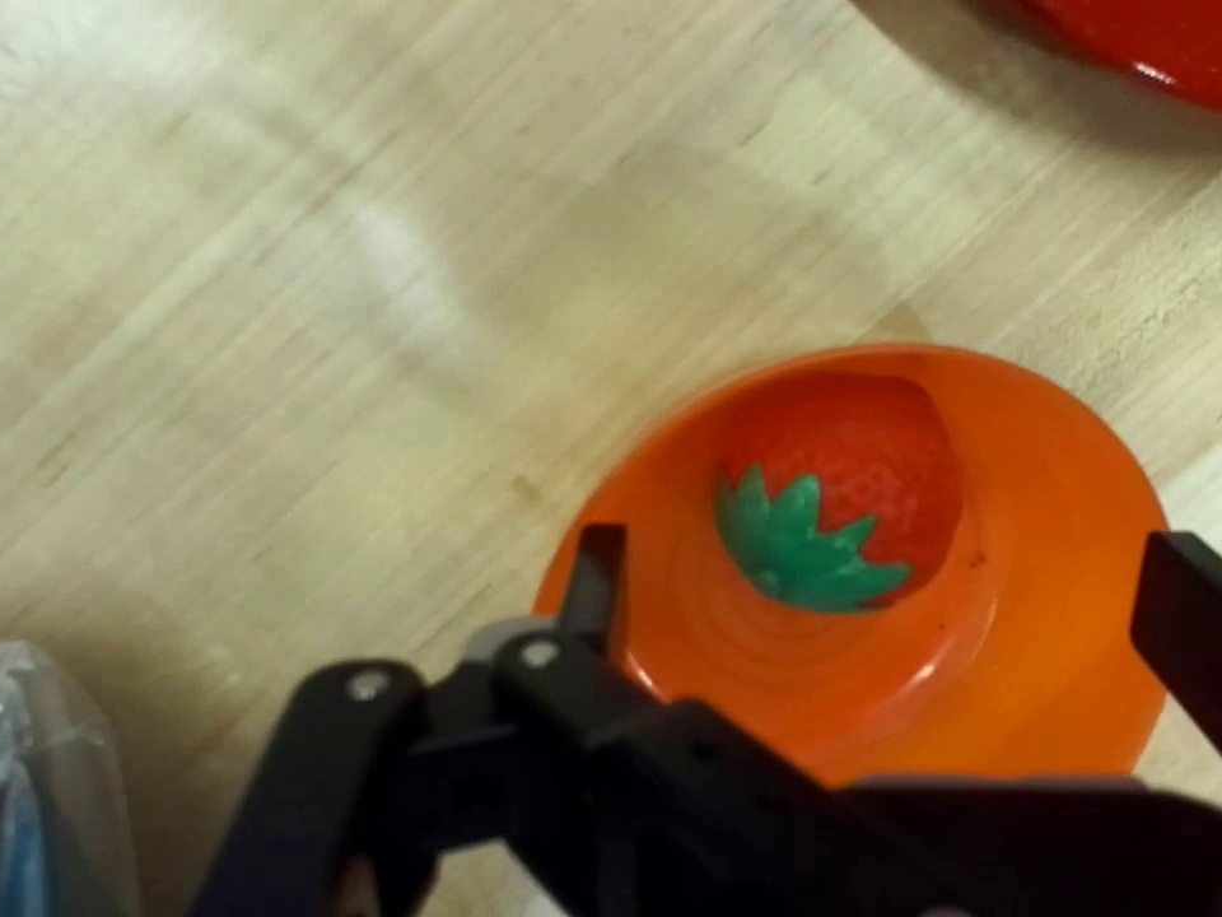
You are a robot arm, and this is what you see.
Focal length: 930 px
The breadth of the strawberry is about 4.9cm.
The camera sees the orange bowl at a depth of 20.0cm.
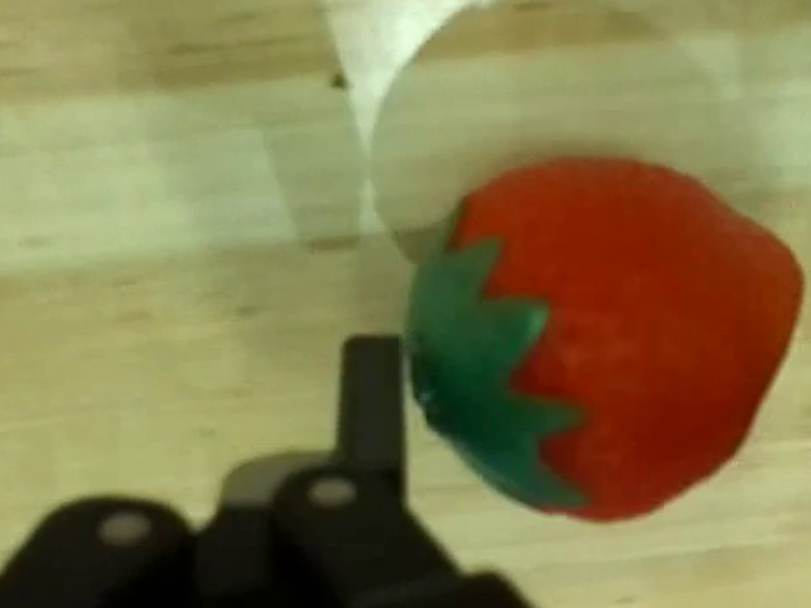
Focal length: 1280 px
The camera sees the strawberry at a depth of 14.5cm.
